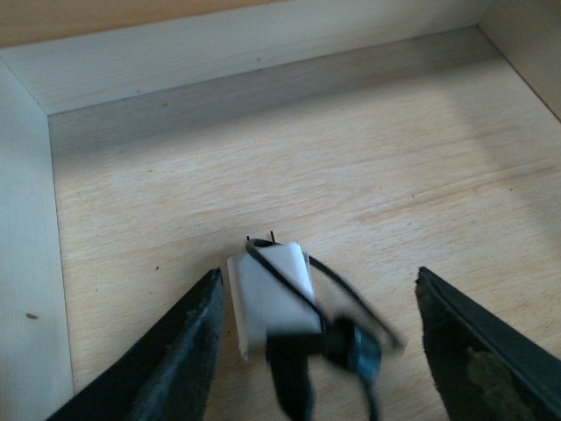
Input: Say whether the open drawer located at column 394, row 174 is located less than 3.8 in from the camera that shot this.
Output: No
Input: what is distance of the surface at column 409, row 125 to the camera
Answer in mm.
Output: That's 255 mm.
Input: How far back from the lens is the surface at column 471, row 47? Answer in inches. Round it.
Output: Roughly 12 in.
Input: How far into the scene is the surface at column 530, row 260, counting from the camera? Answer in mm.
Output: Close to 209 mm.
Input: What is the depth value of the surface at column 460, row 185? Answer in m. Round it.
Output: I'd estimate 0.23 m.
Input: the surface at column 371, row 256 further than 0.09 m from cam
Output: Yes
